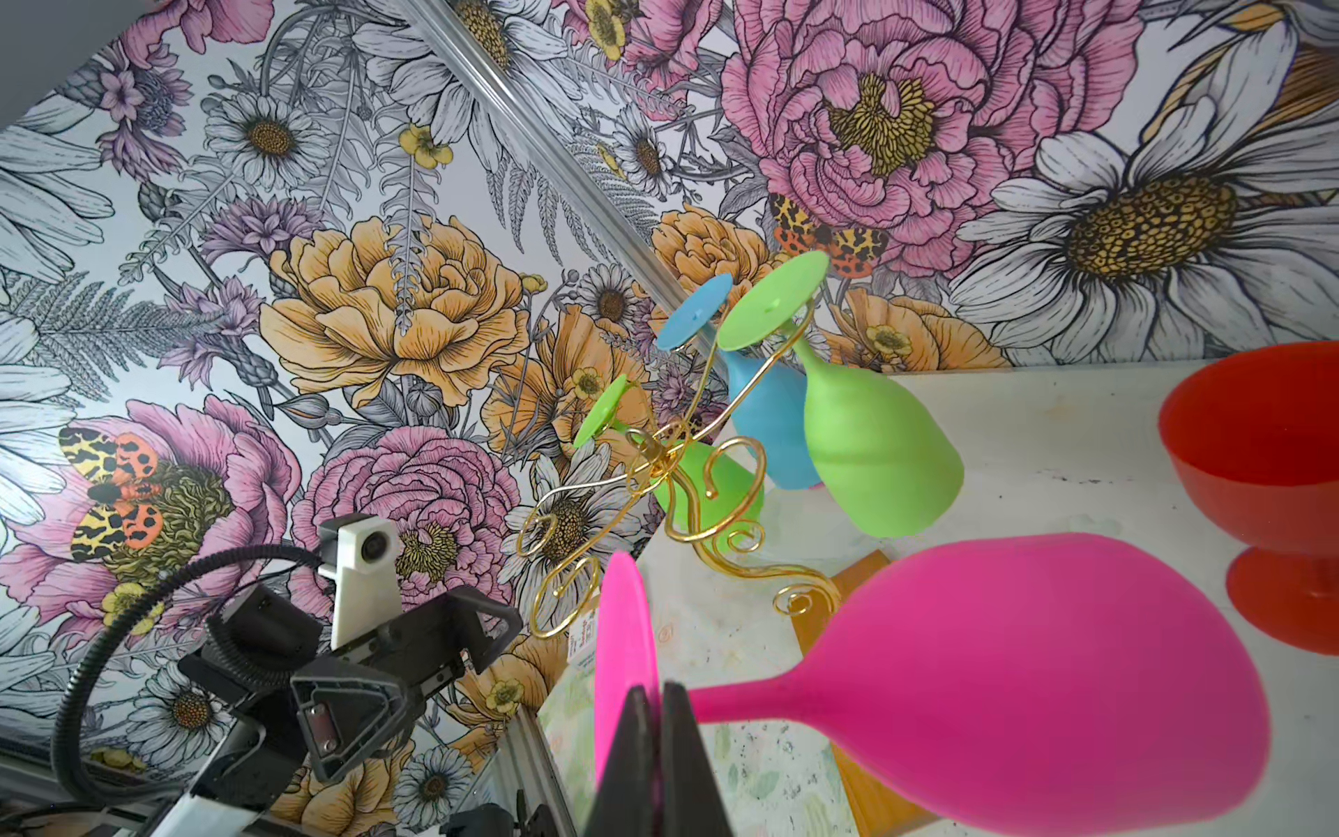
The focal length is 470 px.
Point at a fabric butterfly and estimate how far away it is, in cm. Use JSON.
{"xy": [853, 245], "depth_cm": 57.1}
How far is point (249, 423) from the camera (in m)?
0.635
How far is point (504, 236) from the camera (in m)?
0.766
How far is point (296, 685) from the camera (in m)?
0.301
